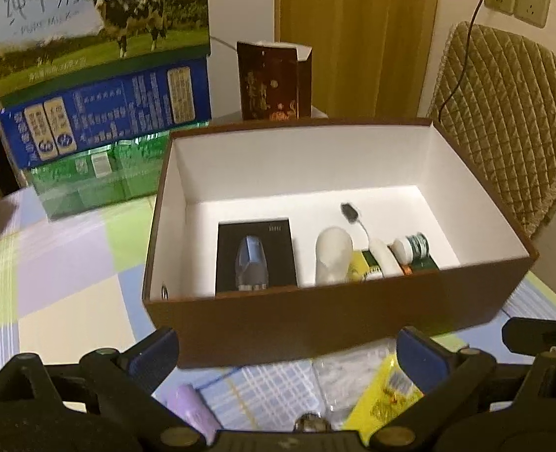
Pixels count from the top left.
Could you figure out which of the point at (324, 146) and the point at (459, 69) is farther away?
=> The point at (459, 69)
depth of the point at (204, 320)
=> 267 mm
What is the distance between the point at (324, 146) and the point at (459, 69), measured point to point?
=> 588 mm
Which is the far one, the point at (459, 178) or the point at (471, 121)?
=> The point at (471, 121)
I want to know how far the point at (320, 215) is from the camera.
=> 486 mm
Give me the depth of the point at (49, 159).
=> 422 mm
